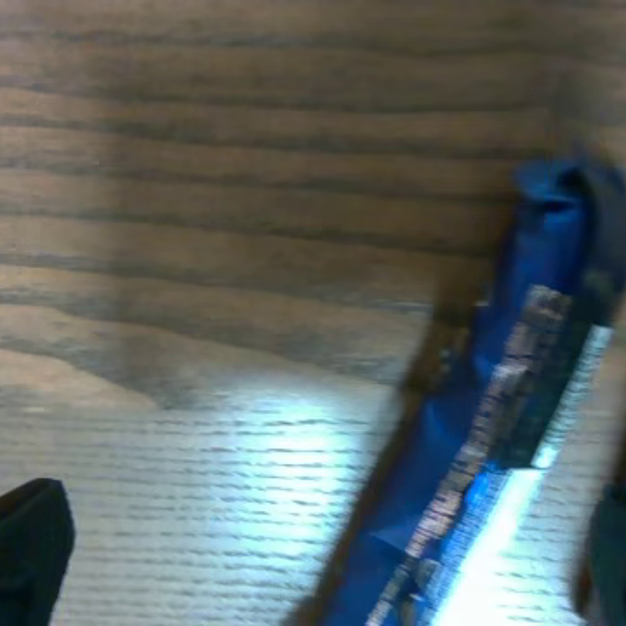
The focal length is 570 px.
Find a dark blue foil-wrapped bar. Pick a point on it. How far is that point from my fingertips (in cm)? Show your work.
Where the fingertips would meet: pixel (319, 513), depth ≈ 9.5 cm
Dark blue foil-wrapped bar: pixel (498, 416), depth ≈ 10.7 cm
Forward = object depth − fingertip depth = 10.7 − 9.5 = 1.2 cm
Right of the fingertips ≈ 3.4 cm
Down from the fingertips ≈ -1.4 cm
Total distance = √(forward² + right² + down²) = √(1.2² + 3.4² + (-1.4)²) = 3.9 cm
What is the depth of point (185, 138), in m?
0.13
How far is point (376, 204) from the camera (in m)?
0.13
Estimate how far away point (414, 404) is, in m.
0.14
